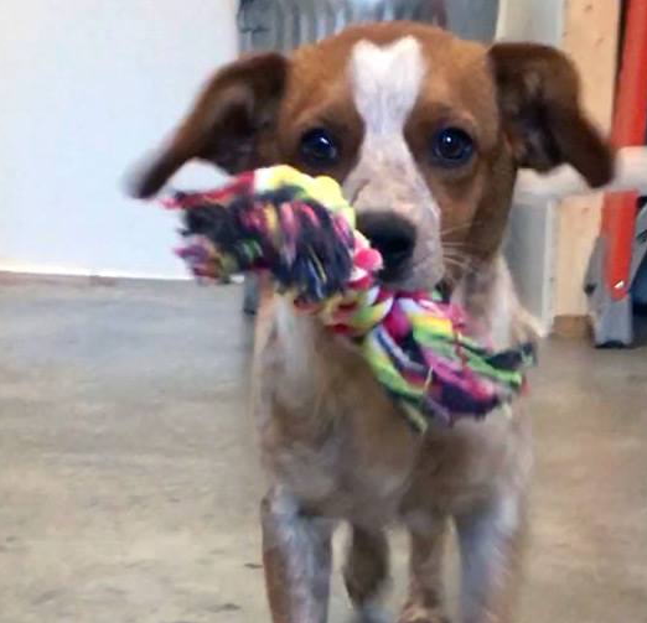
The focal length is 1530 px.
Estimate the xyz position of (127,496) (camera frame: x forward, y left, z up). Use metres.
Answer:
(2.67, 0.34, -0.32)

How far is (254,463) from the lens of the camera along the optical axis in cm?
286

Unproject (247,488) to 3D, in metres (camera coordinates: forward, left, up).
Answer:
(2.71, 0.13, -0.31)

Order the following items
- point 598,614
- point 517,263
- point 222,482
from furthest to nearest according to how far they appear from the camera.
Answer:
point 517,263
point 222,482
point 598,614

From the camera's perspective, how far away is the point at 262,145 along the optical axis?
5.71ft

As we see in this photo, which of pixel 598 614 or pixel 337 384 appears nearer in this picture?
pixel 337 384

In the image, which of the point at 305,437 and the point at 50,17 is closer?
the point at 305,437

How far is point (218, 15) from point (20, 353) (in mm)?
1558

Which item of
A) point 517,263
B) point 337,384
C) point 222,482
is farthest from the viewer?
point 517,263

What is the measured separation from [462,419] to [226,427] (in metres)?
1.63

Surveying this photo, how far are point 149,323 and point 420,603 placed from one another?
92.8 inches

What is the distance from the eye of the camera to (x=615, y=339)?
398 cm

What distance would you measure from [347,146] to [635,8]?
8.17 ft

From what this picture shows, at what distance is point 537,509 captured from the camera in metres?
2.59

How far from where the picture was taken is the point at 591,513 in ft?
8.43

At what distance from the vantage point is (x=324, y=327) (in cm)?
160

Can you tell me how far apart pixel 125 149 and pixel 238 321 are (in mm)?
989

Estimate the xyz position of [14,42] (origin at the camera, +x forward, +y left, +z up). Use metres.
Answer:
(5.01, 0.99, 0.86)

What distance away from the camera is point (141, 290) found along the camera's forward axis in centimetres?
489

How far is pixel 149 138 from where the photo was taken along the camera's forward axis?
5.04 m

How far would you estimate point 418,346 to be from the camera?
1466 millimetres

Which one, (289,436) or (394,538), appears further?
(394,538)

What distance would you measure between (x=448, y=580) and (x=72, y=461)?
3.00 feet
